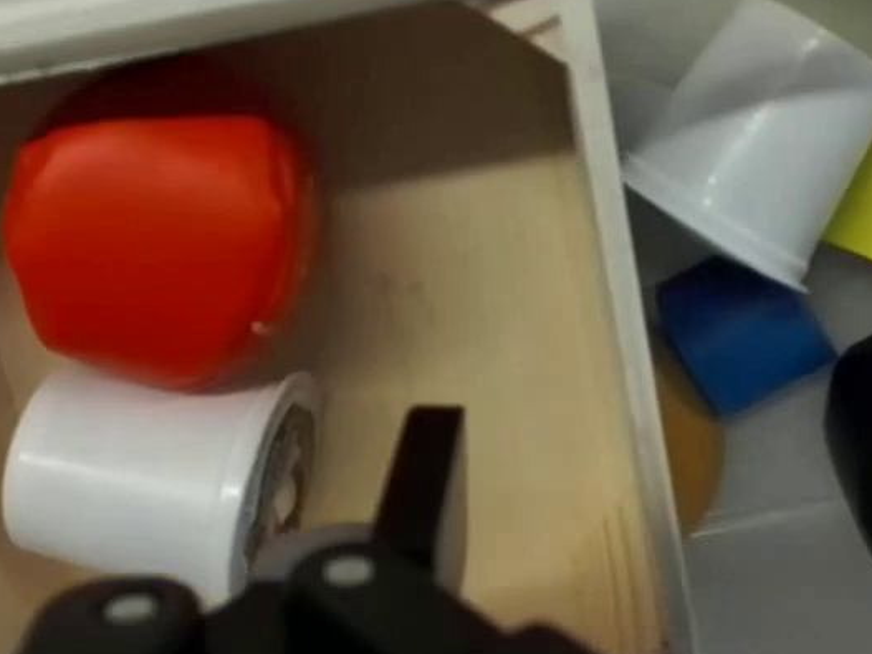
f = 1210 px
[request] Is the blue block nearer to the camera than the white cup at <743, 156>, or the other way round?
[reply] the white cup
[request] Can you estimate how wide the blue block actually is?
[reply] 3.1 centimetres
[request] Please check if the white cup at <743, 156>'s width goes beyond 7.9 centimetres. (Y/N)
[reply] N
